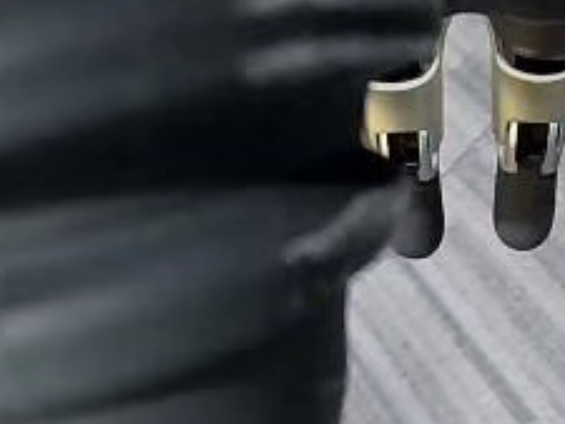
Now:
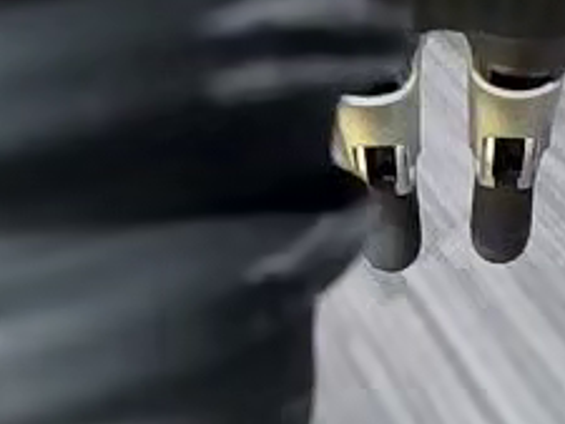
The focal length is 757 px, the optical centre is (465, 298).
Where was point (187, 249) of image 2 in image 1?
on the gripper
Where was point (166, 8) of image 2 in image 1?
on the gripper
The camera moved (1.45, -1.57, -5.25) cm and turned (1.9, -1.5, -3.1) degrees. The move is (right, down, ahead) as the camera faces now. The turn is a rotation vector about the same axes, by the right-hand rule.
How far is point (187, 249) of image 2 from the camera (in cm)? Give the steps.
In image 1: it moves with the camera, so can't triangulate
Depth by eye ≈ 5.0 cm
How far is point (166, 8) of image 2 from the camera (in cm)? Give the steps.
In image 1: it moves with the camera, so can't triangulate
Depth by eye ≈ 4.3 cm
